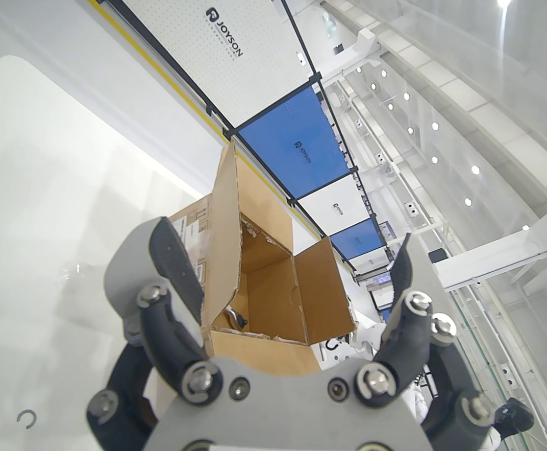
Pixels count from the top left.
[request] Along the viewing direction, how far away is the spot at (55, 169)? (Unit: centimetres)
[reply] 36.2
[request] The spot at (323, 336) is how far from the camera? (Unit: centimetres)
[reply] 49.8
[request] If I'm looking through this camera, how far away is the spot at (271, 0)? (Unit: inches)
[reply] 72.6
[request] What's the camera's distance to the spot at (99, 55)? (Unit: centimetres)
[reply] 146.3
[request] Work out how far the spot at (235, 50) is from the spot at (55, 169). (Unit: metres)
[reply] 2.255
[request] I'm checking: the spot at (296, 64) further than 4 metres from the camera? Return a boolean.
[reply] False
